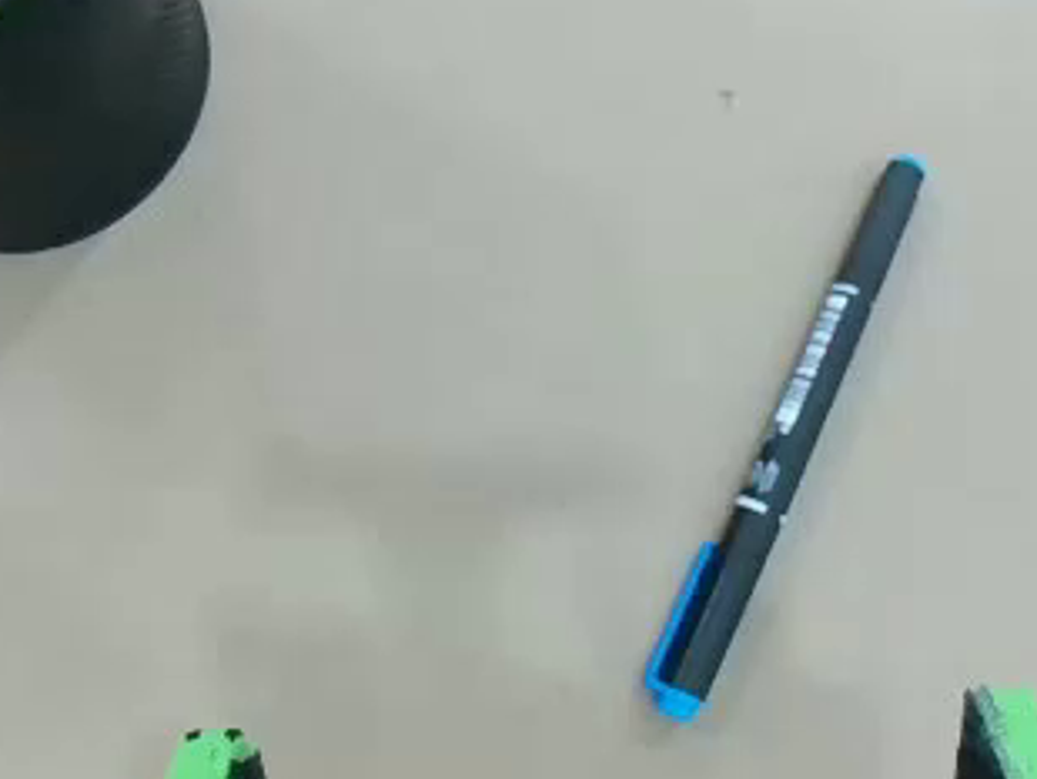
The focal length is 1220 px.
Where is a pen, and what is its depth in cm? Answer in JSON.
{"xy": [730, 566], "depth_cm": 24.5}
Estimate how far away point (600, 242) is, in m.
0.255
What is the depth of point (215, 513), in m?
0.239
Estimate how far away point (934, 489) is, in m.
0.261
